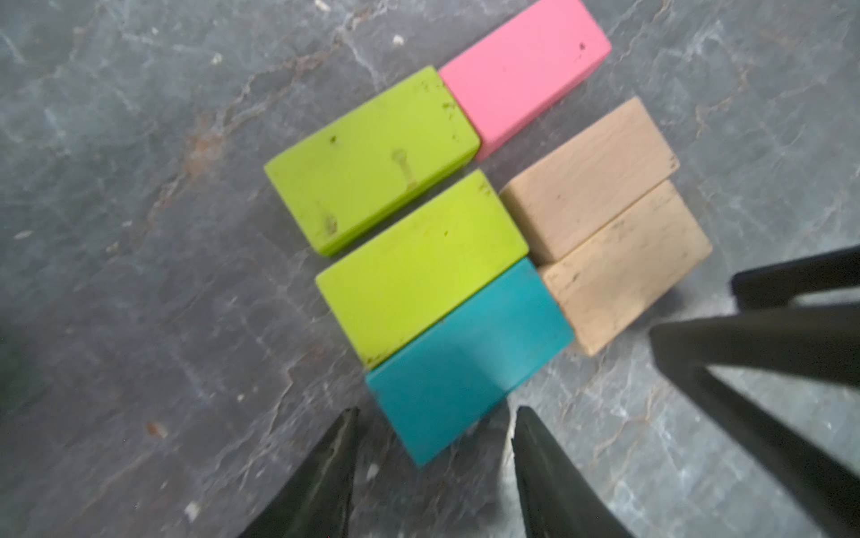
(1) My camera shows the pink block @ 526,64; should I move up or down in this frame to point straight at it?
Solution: Up.
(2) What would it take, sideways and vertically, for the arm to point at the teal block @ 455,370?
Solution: Right: 6 millimeters, up: 21 millimeters.
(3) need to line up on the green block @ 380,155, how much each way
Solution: Left: 16 millimeters, up: 73 millimeters.
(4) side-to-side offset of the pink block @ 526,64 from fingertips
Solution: Right: 32 millimeters.
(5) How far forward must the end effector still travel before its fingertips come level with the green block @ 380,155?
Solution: Roughly 34 millimeters.
